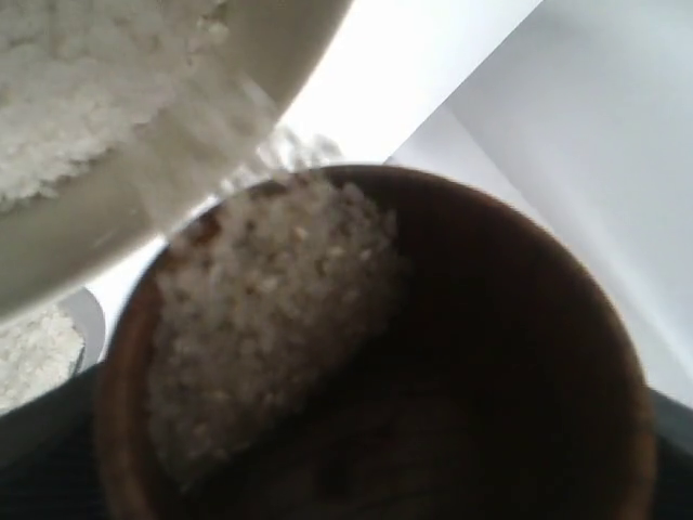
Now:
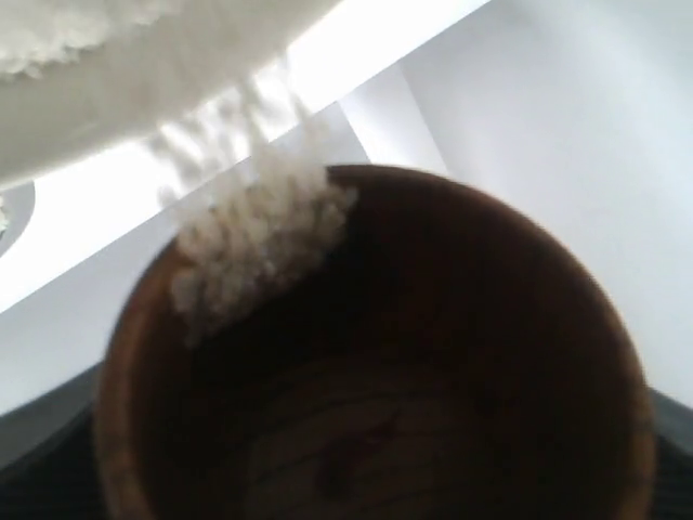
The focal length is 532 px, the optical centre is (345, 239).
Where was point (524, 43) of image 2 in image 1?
[574, 50]
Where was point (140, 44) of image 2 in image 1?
[146, 141]
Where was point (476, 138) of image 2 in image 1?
[547, 156]
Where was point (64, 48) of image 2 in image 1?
[70, 162]
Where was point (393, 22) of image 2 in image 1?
[426, 64]
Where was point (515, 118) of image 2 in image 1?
[585, 126]
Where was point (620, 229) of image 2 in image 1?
out of view
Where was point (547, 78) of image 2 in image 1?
[608, 77]
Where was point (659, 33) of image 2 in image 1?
out of view
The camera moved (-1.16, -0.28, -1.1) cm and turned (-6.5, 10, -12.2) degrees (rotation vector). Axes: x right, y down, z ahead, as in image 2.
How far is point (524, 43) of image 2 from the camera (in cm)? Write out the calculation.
In image 1: (574, 50)
Lens distortion: small
With the camera's turn undone = (574, 50) rotated by (6.5, -10, 12.2) degrees = (518, 37)
Disparity in x = 518 - 524 = -6 px, too small to triangulate
Depth: about 54.8 cm
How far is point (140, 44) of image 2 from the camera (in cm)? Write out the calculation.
In image 1: (146, 141)
Lens distortion: small
With the camera's turn undone = (146, 141) rotated by (6.5, -10, 12.2) degrees = (59, 10)
Disparity in x = 59 - 140 = -81 px
Pixels from centre = 59 - 345 = -286 px
Depth = (focal length * move right - pixels from centre * move ahead) / disparity = (532 * (-1.16) - (-286) * (-1.1)) / (-81) = (-617.12 - 314.6) / (-81) = -931.72 / (-81) = 11.5 cm
